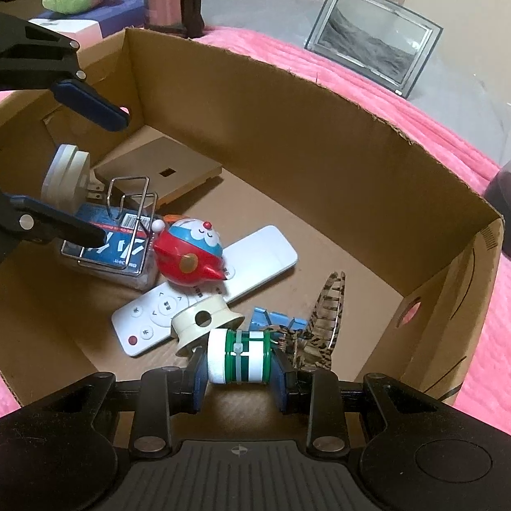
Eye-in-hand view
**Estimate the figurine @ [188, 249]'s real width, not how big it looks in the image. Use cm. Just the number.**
4.2

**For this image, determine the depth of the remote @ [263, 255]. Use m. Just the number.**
0.224

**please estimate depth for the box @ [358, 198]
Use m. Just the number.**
0.195

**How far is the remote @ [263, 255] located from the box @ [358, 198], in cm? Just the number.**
8.1

